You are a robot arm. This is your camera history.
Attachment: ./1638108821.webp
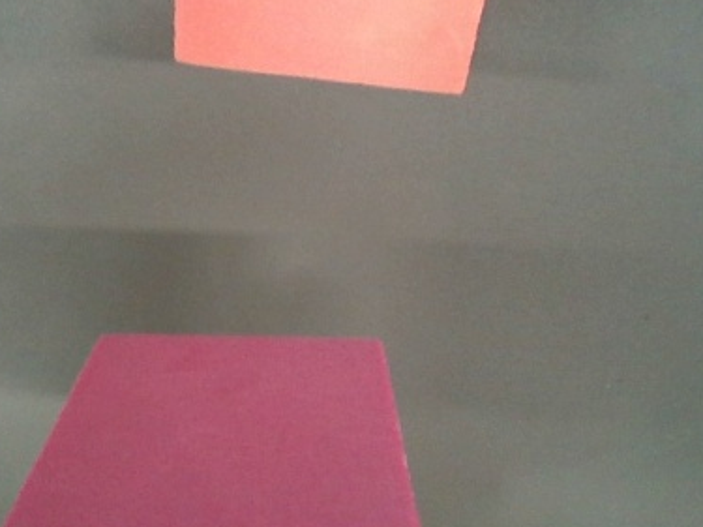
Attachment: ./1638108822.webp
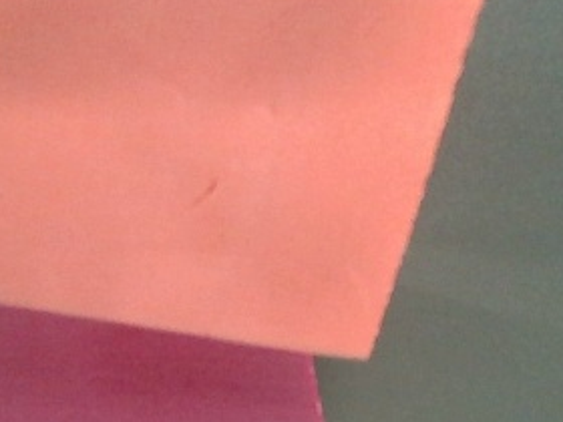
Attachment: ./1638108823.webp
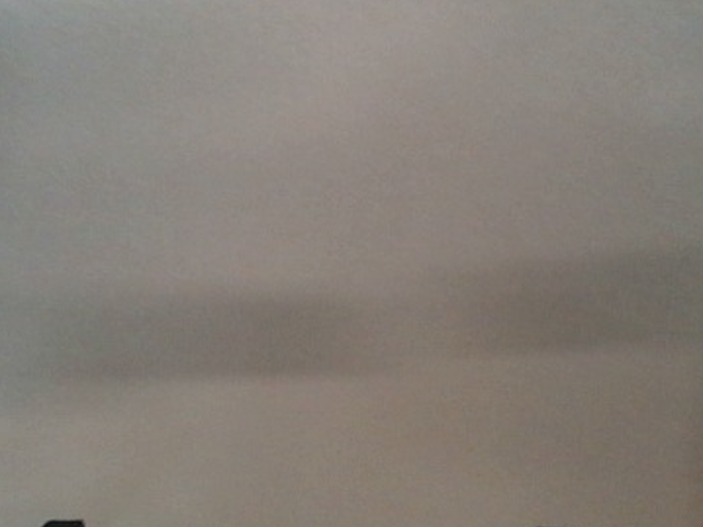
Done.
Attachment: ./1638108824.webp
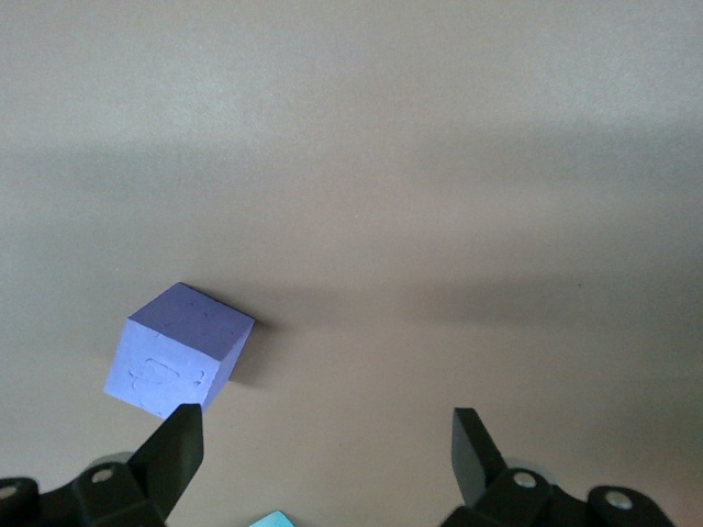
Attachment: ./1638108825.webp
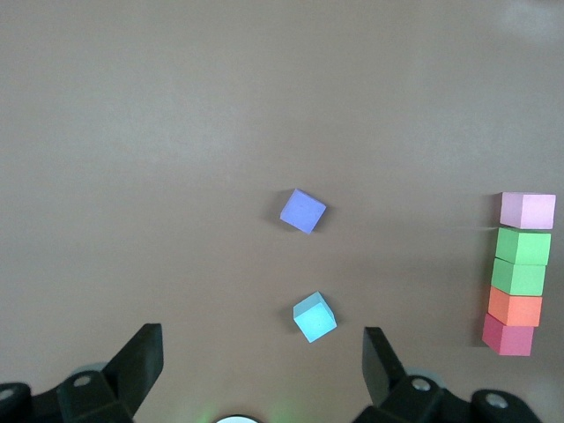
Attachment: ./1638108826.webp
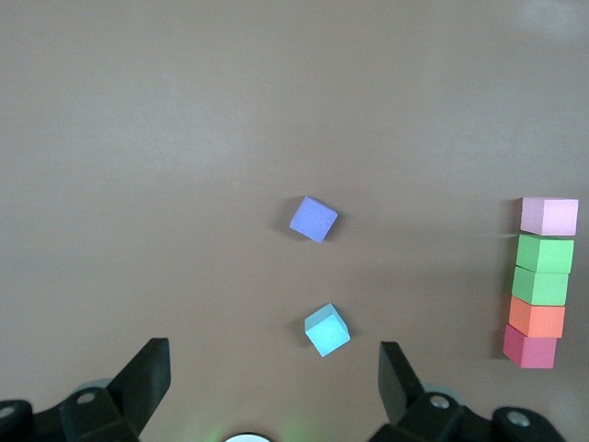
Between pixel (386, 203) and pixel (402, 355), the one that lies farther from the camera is pixel (386, 203).
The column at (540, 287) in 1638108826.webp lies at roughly 24.9 inches from the camera.
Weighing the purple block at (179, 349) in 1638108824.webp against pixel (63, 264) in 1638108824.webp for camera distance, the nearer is the purple block at (179, 349) in 1638108824.webp.
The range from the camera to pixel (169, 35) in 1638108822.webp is 3.1 inches.
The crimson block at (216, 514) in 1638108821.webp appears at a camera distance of 4.0 inches.
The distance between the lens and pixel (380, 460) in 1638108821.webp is 4.6 inches.
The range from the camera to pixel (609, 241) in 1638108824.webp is 10.4 inches.
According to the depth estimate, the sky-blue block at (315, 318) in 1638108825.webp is 25.4 inches from the camera.
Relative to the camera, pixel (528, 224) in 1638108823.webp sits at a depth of 9.8 inches.
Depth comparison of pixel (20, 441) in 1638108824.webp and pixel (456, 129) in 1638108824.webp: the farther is pixel (20, 441) in 1638108824.webp.
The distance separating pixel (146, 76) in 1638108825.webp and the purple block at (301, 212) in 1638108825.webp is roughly 15.3 inches.
